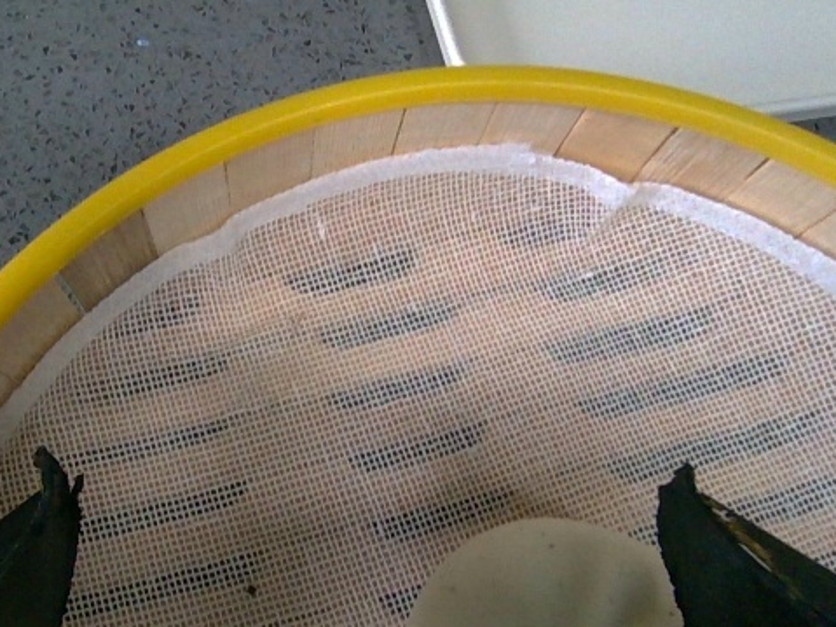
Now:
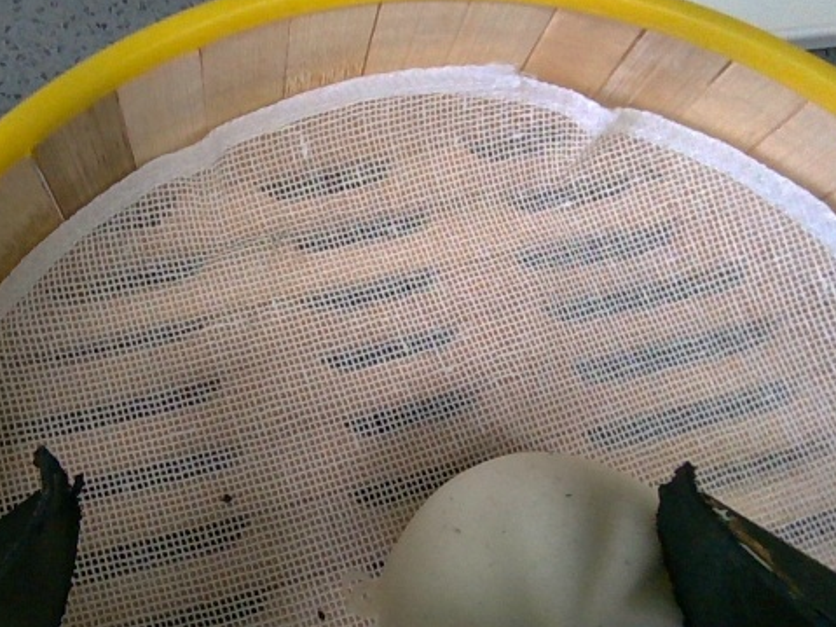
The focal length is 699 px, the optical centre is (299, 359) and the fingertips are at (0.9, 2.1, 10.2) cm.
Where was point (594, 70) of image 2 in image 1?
[625, 162]
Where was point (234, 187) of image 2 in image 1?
[252, 270]
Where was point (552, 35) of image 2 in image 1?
[581, 131]
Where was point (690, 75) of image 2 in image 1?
[726, 169]
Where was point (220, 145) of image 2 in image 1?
[238, 231]
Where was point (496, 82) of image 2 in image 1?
[512, 160]
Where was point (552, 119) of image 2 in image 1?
[569, 193]
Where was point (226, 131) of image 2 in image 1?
[243, 218]
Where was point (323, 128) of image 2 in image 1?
[340, 208]
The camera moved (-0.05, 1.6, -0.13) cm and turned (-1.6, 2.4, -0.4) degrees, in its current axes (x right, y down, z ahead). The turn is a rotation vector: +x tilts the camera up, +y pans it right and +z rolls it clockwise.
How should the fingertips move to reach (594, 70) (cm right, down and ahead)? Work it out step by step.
Match in image 1: (625, 162)
Lens distortion: small
Without the rotation = (625, 162) rotated by (1.6, -2.4, 0.4) degrees = (594, 147)
Parallax in y = 147 - 70 = 77 px
Pixels from centre = 147 - 359 = -212 px
Depth = (focal length * move down - pixels from centre * move ahead) / parallax = (699 * 1.6 - (-212) * (-0.13)) / 77 = (1118.4 - 27.56) / 77 = 1090.84 / 77 = 14.2 cm
Right of the camera = (x - centre x) * depth / focal length = (594 - 299) * 14.2 / 699 = 6.0 cm
Down from the camera = (y - centre y) * depth / focal length = (70 - 359) * 14.2 / 699 = -5.9 cm
Offset = (right, down, depth) - fingertips = (6.0, -5.9, 14.2) - (0.9, 2.1, 10.2) = (5.1, -8.0, 4.0) cm
Between the fingers? no
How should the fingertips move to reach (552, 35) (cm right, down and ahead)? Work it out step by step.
Match in image 1: (581, 131)
Lens distortion: small
Without the rotation = (581, 131) rotated by (1.6, -2.4, 0.4) degrees = (552, 115)
Parallax in y = 115 - 35 = 80 px
Pixels from centre = 115 - 359 = -244 px
Depth = (focal length * move down - pixels from centre * move ahead) / parallax = (699 * 1.6 - (-244) * (-0.13)) / 80 = (1118.4 - 31.72) / 80 = 1086.68 / 80 = 13.6 cm
Right of the camera = (x - centre x) * depth / focal length = (552 - 299) * 13.6 / 699 = 4.9 cm
Down from the camera = (y - centre y) * depth / focal length = (35 - 359) * 13.6 / 699 = -6.3 cm
Offset = (right, down, depth) - fingertips = (4.9, -6.3, 13.6) - (0.9, 2.1, 10.2) = (4.0, -8.4, 3.4) cm
Between the fingers? no
